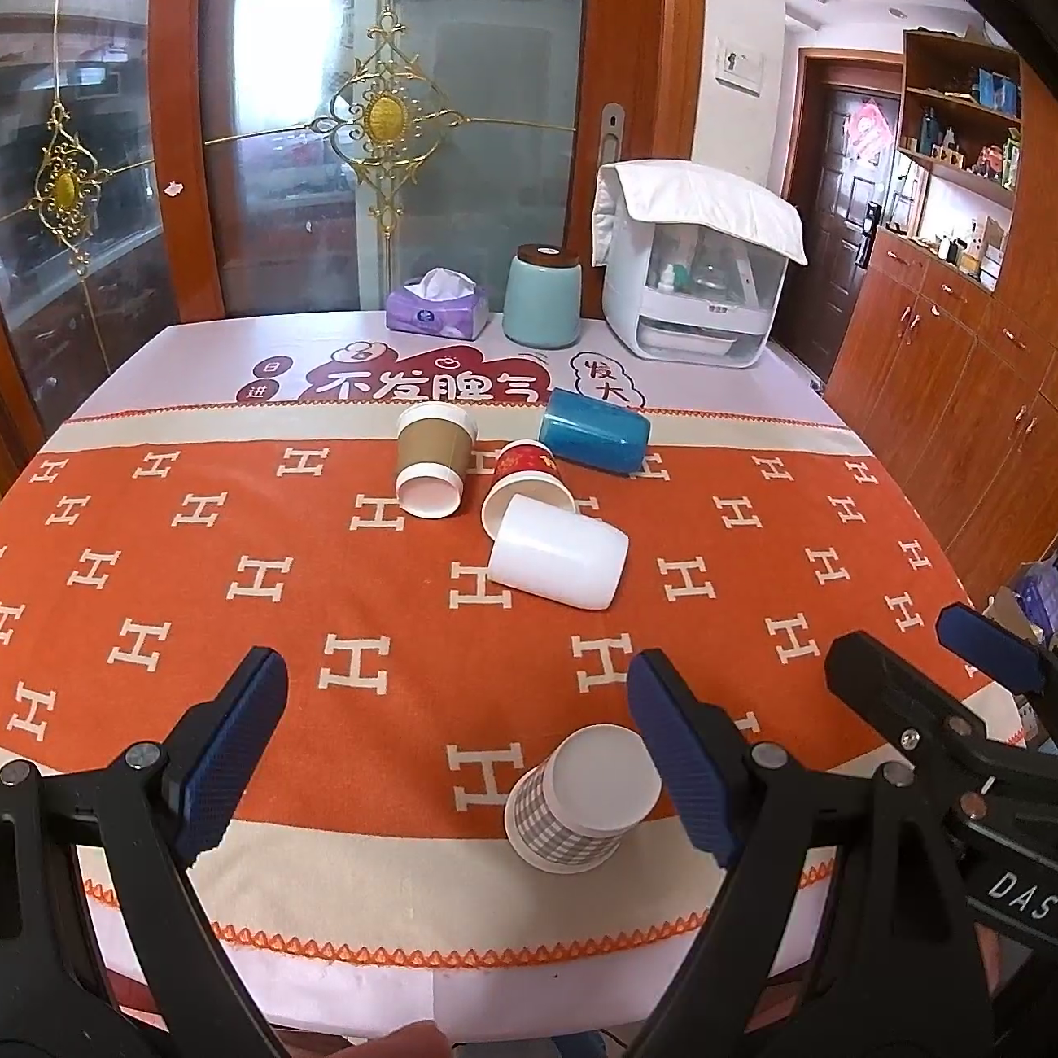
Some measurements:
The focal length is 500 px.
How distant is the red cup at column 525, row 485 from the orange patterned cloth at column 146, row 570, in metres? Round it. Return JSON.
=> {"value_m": 0.33}
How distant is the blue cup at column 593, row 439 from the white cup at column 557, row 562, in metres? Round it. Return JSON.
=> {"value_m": 0.17}
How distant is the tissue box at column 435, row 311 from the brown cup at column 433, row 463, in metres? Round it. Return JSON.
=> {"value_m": 0.38}
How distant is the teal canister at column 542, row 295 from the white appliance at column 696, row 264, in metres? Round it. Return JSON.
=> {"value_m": 0.24}
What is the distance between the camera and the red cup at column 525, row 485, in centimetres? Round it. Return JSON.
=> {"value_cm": 37}
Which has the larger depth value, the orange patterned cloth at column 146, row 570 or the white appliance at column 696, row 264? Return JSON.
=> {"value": "white appliance"}
